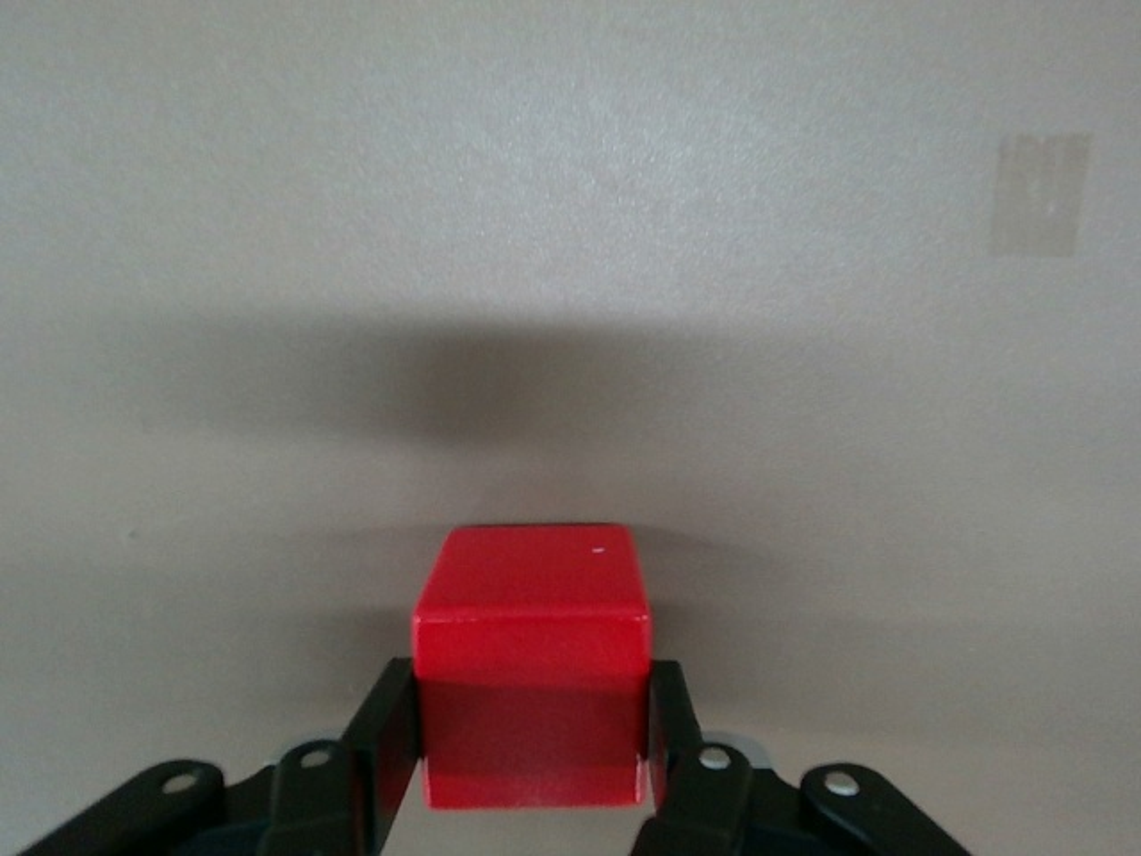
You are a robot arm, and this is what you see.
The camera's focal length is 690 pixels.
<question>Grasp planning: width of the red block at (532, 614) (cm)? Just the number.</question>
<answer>5.0</answer>
